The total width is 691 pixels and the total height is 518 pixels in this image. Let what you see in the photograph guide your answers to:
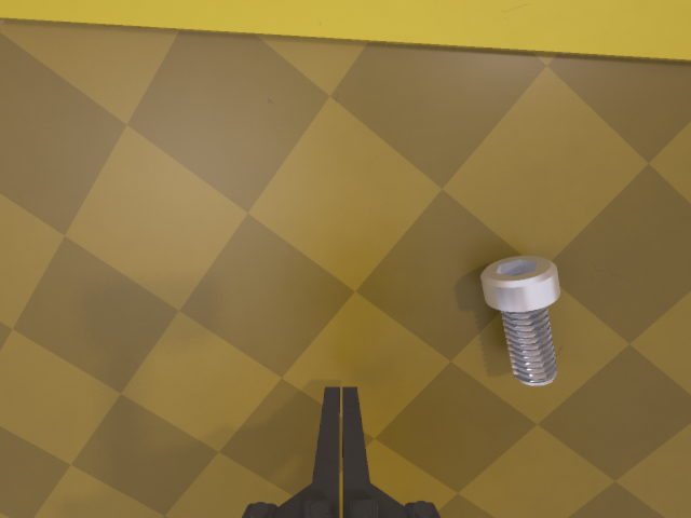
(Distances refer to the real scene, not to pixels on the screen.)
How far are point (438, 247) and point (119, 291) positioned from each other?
0.421 ft

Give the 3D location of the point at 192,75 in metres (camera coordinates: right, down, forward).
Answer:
(-0.052, -0.062, 0.130)

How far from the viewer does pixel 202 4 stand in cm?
12.1

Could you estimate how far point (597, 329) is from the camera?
0.509 ft

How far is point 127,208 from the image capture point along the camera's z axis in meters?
0.14

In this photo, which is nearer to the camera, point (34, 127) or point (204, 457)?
point (34, 127)

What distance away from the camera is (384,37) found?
122mm

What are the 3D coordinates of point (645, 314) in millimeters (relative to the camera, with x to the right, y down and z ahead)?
(119, 22, 153)

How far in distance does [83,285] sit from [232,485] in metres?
0.11

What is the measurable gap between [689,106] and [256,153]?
14.9 centimetres

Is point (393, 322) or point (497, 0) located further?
point (393, 322)

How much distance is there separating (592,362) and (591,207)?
0.216 ft

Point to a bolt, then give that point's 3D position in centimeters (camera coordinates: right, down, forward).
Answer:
[523,324], at (6.2, 2.3, 13.4)

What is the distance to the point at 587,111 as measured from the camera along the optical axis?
13.1cm

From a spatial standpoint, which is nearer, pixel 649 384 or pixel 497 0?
pixel 497 0

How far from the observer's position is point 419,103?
0.429 ft

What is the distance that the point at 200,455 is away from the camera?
0.18 m

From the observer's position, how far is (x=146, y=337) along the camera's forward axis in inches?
6.32
